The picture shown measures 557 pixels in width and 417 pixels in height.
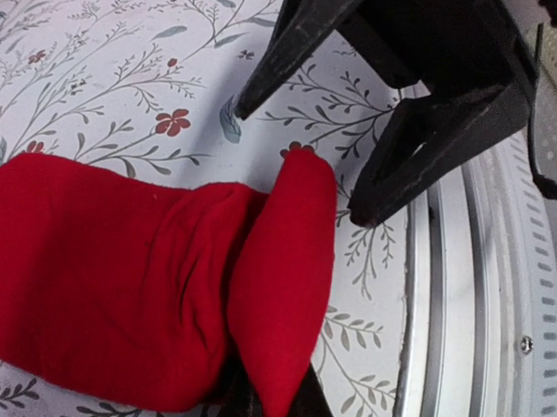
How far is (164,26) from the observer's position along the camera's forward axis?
0.174 metres

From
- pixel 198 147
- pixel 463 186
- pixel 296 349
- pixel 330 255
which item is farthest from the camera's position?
pixel 463 186

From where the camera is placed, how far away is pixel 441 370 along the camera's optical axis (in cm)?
10.9

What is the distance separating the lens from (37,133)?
12.1cm

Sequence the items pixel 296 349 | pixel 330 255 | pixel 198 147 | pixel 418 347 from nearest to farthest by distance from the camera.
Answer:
pixel 296 349
pixel 330 255
pixel 418 347
pixel 198 147

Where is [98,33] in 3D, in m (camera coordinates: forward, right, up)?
(0.163, -0.121, 0.119)

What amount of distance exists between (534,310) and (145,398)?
194 millimetres

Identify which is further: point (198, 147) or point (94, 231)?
point (198, 147)

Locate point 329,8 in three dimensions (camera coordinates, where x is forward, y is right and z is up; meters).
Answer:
(0.073, 0.014, 0.055)

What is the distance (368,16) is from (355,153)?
0.067 meters

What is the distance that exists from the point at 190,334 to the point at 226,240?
0.107ft

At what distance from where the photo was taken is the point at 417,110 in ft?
0.399

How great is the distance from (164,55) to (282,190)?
130 millimetres

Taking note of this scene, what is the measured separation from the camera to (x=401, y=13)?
0.319ft

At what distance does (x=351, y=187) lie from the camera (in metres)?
0.142

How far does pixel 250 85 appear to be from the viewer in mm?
81

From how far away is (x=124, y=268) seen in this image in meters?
0.094

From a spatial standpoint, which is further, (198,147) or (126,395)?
(198,147)

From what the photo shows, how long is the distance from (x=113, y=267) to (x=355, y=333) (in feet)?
0.301

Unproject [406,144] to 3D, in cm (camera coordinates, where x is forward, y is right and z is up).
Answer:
(12.6, 5.6, 2.8)

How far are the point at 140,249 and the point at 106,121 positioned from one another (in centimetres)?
7.5

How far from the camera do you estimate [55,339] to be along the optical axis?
0.251ft
